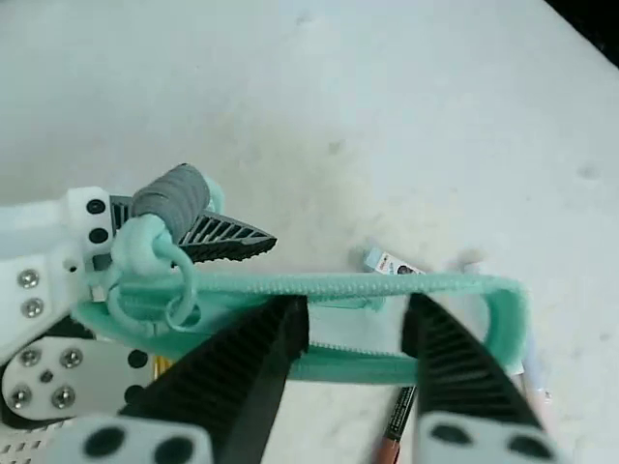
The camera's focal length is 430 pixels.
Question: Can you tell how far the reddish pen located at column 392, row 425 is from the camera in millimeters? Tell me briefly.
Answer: 291mm.

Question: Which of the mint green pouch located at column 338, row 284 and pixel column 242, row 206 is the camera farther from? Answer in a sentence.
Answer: My answer is pixel column 242, row 206.

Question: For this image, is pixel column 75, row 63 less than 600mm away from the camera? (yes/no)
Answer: yes

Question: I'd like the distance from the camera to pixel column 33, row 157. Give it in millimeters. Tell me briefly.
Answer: Somewhere near 287mm.

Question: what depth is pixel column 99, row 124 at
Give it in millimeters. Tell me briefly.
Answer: Looks like 293mm.

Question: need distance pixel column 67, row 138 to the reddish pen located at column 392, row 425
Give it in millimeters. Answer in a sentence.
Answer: It's about 288mm.

